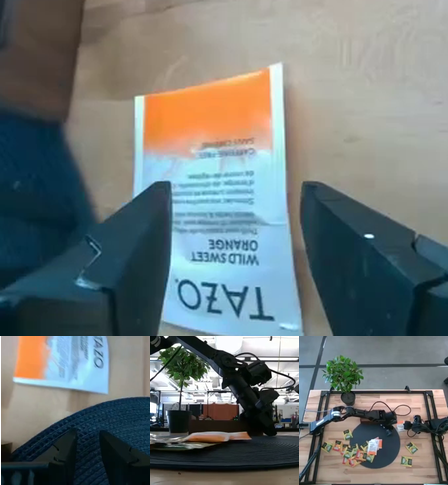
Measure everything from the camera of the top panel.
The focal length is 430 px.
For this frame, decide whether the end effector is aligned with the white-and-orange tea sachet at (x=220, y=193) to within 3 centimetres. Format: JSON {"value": true}
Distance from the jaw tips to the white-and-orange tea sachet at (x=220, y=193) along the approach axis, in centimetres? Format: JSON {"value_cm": 3.0}
